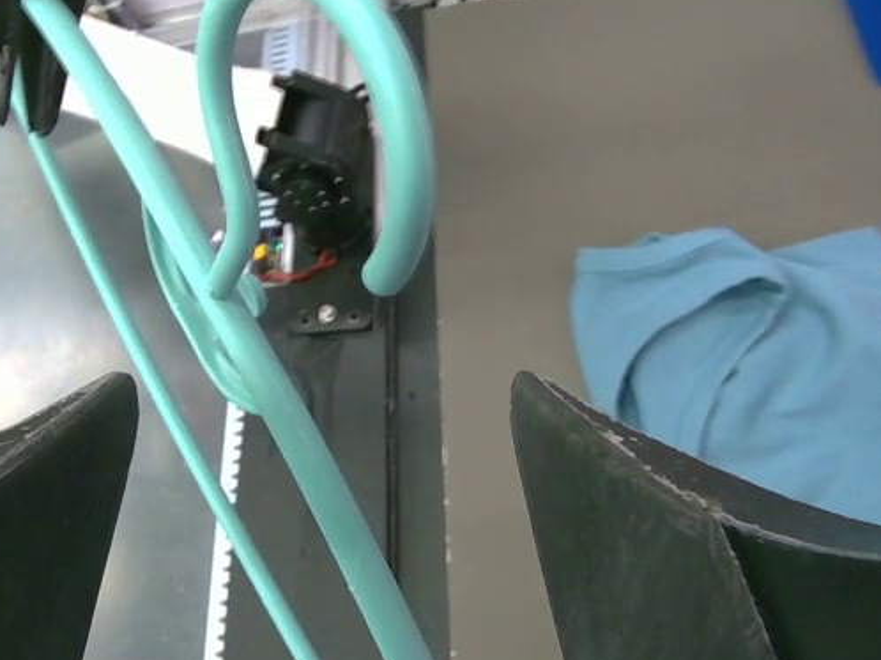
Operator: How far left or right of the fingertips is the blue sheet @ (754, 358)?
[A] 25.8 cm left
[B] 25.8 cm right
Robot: B
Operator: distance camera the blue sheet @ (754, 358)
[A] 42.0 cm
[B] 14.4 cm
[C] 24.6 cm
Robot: A
